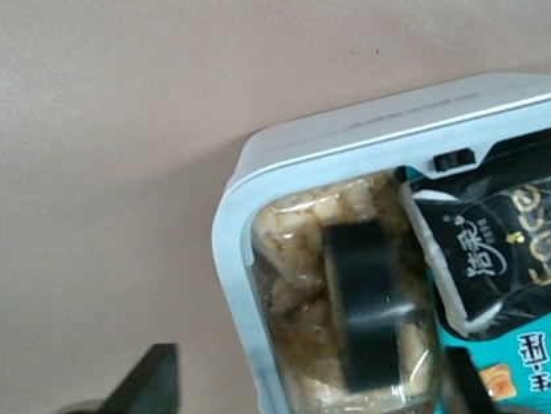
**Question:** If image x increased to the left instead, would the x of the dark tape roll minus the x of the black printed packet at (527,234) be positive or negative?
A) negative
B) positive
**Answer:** B)

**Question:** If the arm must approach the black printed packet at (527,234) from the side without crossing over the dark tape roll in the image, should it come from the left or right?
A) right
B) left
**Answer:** A)

